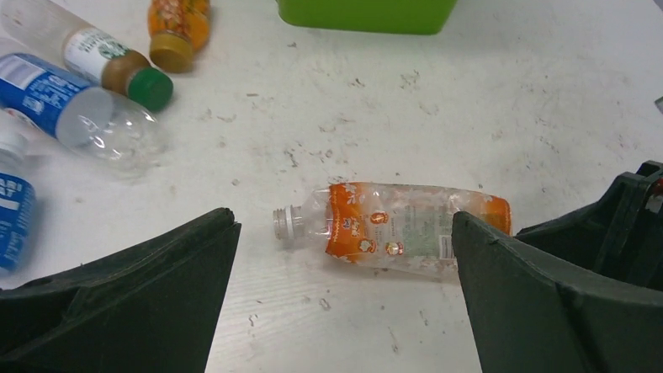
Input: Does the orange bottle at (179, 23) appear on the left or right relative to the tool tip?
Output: left
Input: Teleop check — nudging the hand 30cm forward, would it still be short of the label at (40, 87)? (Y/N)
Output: N
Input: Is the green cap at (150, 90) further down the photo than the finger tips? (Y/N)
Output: N
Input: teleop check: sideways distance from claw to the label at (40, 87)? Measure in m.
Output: 0.268m left
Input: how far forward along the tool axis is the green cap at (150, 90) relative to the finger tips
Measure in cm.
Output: 20.2cm
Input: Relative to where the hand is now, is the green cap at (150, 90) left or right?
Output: left
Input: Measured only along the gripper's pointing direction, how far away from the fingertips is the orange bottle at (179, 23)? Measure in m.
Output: 0.279m
